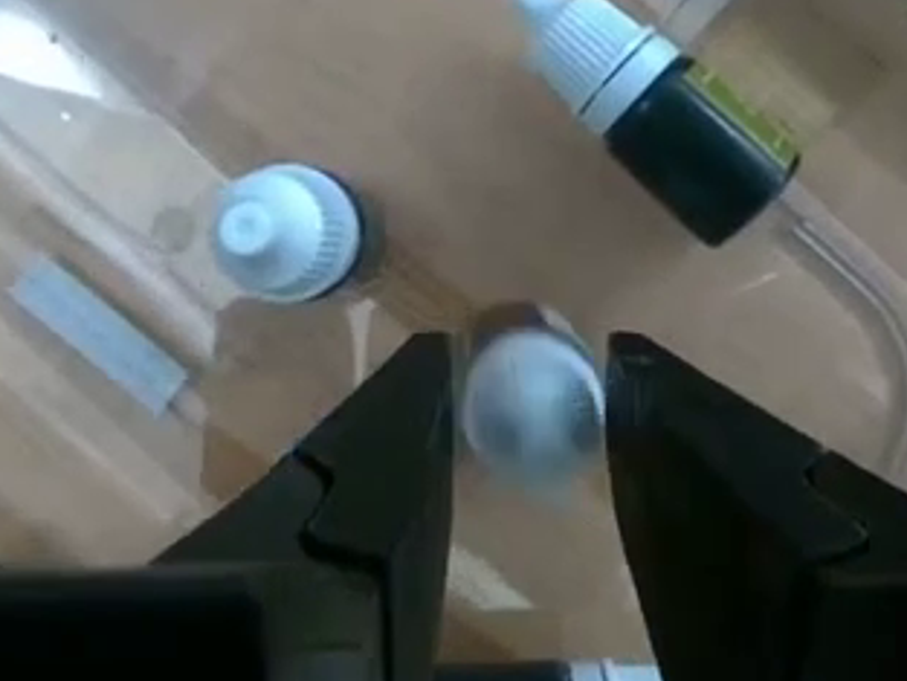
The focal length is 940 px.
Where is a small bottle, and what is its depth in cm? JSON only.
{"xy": [705, 149], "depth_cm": 13.3}
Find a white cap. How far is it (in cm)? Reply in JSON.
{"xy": [288, 221], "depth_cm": 11.5}
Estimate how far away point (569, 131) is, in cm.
15.2
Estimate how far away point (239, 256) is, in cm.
11.6
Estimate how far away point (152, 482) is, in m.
0.154
